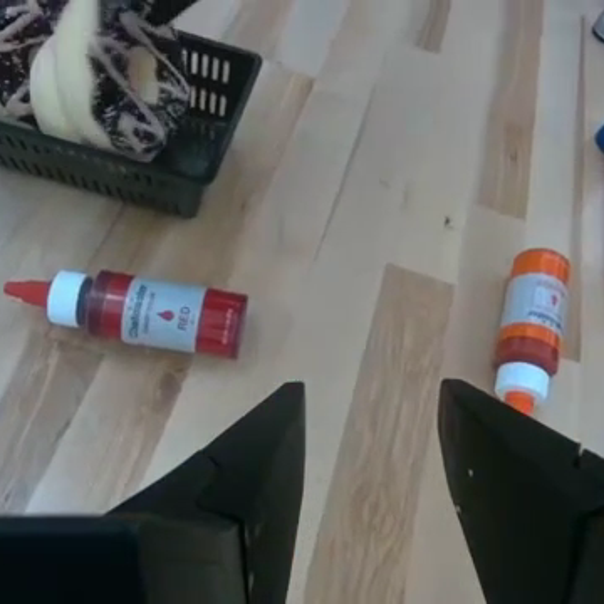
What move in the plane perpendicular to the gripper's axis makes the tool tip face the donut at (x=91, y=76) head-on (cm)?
Left 13.6 centimeters, up 7.3 centimeters.

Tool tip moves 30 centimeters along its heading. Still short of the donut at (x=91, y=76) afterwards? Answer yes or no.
No.

